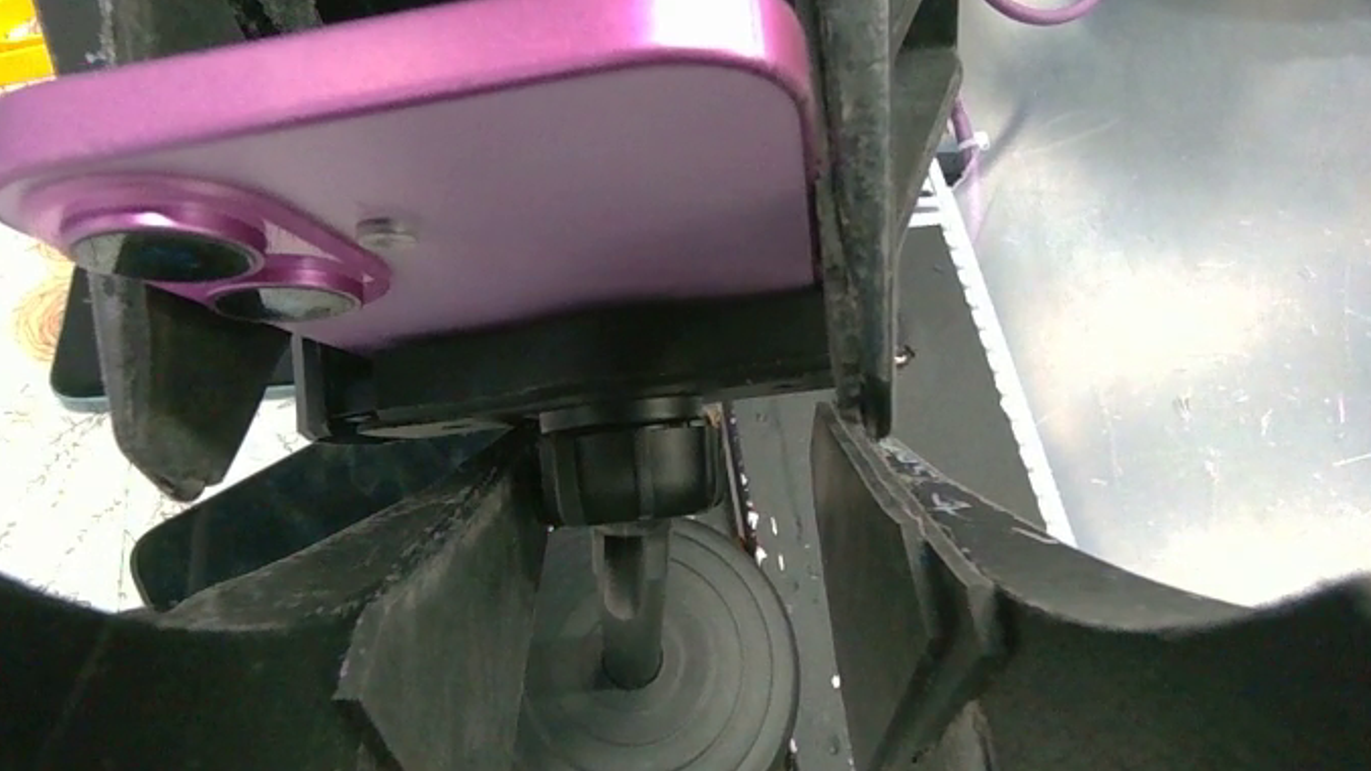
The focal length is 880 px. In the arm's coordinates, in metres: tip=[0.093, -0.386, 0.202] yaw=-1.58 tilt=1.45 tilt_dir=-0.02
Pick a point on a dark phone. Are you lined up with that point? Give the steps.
Dark phone: pixel (74, 380)
Spot straight below the gripper: (635, 638)
Offset right in the picture ≈ -0.213 m
Offset up in the picture ≈ 0.089 m
Picture right, in the arm's axes = (cos(yaw), sin(yaw)) = (cos(-1.58), sin(-1.58)) = (-0.009, -1.000)
Picture up, in the arm's axes = (-sin(yaw), cos(yaw)) = (1.000, -0.009)
Move = offset right * picture right + offset up * picture up = -0.213 * (-0.009, -1.000) + 0.089 * (1.000, -0.009) = (0.091, 0.212) m
New position = tip + move = (0.093, -0.386) + (0.091, 0.212) = (0.184, -0.174) m
Distance to move = sqrt(0.091^2 + 0.212^2) = 0.231 m
Lined up (within 0.02 m)? 0.231 >= 0.02, so no
